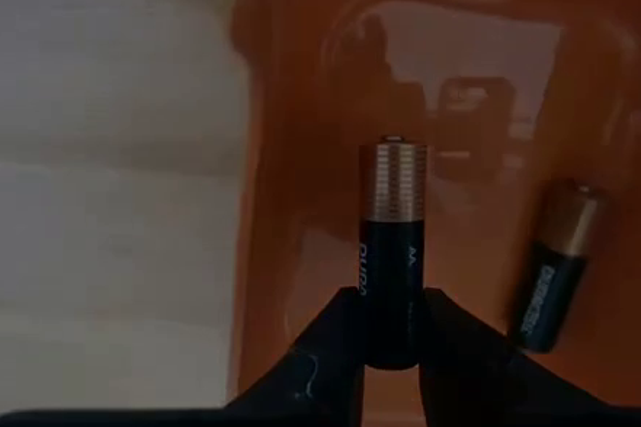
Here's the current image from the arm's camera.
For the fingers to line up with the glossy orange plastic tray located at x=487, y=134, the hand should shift 1 inch to the right.
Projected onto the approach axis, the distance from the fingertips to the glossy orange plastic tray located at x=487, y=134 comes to 1 inch.
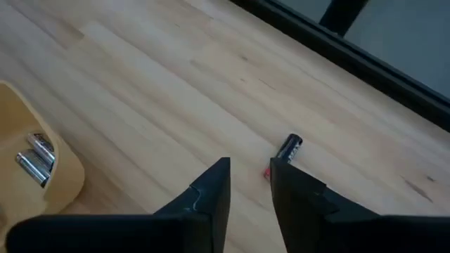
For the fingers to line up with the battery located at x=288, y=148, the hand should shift 2 inches to the right.
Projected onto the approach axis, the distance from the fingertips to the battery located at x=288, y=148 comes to 4 inches.
